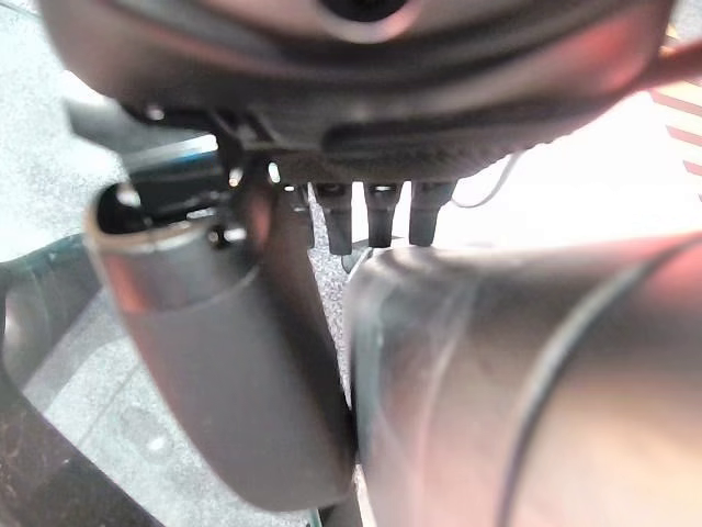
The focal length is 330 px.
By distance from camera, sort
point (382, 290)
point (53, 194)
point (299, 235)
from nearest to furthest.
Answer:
1. point (299, 235)
2. point (382, 290)
3. point (53, 194)

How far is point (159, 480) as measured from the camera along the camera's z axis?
64.2 cm

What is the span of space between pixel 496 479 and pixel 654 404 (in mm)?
25

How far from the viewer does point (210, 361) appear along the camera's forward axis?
0.064 metres

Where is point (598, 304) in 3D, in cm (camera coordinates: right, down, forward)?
(4.7, 0.6, 6.2)

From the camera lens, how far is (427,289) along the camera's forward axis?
0.287 ft

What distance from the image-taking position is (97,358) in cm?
61.5

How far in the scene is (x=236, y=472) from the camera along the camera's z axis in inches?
3.26

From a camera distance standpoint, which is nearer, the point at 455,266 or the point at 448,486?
the point at 448,486

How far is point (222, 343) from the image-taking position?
0.206 ft

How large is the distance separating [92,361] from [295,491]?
2.322ft

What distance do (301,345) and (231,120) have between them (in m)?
0.045

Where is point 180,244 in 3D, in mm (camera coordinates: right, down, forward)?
(-27, -4, 53)

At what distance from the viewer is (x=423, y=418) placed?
6.6cm

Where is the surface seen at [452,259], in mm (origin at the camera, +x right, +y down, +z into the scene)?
(31, -4, 95)

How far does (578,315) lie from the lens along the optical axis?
61 millimetres

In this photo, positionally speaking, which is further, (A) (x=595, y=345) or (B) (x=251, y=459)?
(B) (x=251, y=459)

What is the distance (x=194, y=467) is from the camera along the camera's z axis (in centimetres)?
64.0

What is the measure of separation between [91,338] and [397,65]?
75.8 cm

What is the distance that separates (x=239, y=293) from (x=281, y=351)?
0.65 inches

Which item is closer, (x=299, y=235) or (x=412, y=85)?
(x=412, y=85)

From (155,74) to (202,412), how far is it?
6.3cm

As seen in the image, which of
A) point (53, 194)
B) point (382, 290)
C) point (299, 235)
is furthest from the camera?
point (53, 194)
